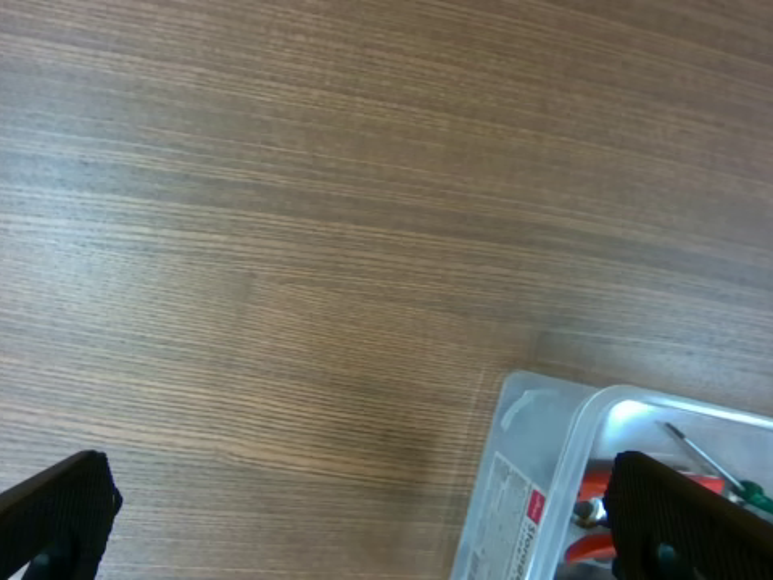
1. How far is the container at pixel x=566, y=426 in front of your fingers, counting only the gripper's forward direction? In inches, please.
roughly 3.6 inches
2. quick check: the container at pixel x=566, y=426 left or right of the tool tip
right
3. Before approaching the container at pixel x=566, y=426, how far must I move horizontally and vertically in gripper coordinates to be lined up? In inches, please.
right by 3.2 inches, then down by 2.6 inches
